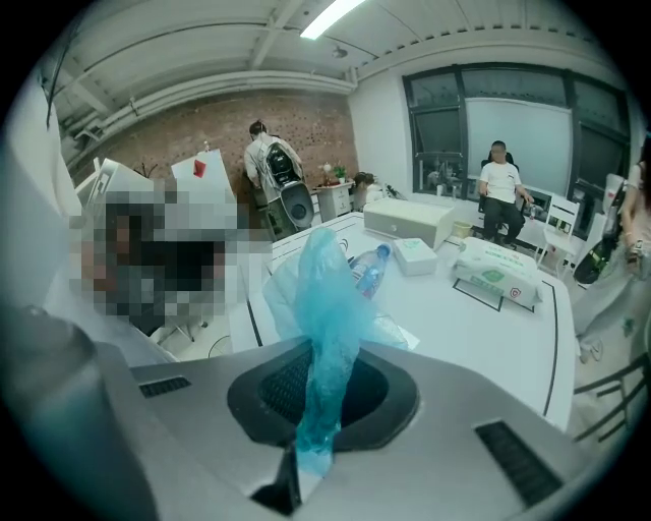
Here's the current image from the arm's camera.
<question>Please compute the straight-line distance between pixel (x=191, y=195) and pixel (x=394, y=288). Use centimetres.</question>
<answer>around 186.0 centimetres</answer>
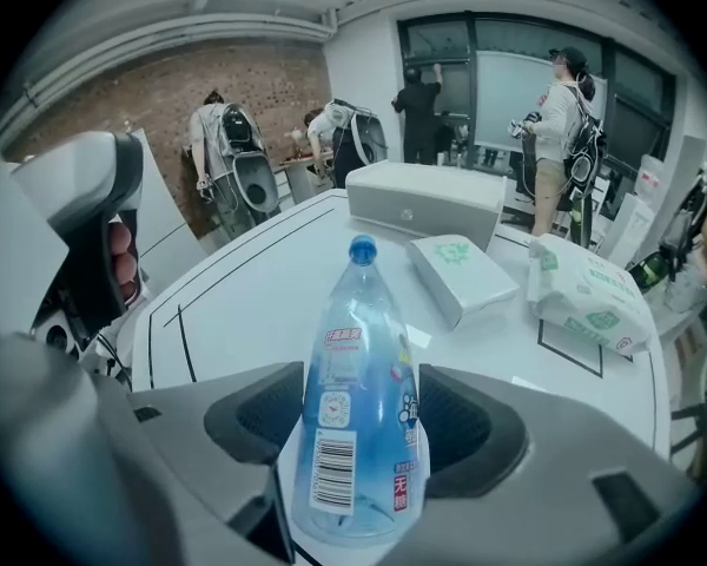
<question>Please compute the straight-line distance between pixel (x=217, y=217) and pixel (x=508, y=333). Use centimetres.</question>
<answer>around 242.6 centimetres</answer>
